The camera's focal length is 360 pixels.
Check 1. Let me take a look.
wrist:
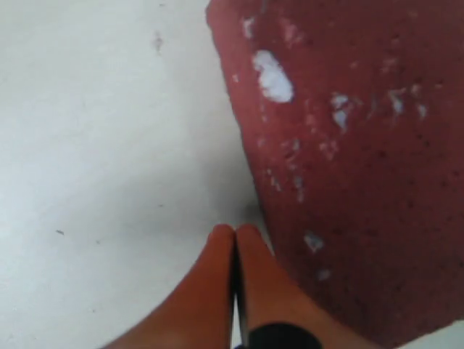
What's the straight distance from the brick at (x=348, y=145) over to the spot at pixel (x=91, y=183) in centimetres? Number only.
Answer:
9.2
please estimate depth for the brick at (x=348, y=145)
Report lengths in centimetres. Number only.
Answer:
9.7
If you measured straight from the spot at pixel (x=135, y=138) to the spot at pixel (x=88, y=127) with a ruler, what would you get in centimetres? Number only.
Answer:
1.7
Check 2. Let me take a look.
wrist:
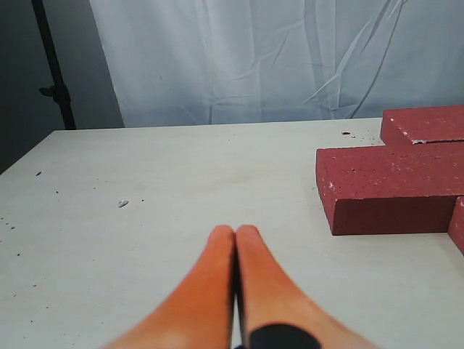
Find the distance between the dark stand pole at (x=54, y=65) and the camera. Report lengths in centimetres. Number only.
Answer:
72.9
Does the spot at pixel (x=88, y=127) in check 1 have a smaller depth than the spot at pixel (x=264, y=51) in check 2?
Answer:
Yep.
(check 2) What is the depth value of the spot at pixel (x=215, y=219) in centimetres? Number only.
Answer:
44.6
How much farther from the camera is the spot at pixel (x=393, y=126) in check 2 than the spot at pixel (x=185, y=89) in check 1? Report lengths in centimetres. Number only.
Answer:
41.0
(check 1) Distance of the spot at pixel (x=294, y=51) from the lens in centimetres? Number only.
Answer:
9.4
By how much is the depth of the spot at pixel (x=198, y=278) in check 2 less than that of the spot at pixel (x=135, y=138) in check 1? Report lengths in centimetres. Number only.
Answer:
5.2
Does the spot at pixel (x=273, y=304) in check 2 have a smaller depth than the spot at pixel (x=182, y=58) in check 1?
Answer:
Yep.
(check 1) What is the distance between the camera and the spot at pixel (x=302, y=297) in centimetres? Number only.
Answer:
7.5
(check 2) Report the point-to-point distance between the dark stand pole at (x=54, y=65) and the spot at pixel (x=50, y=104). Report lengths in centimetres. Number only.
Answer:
11.5
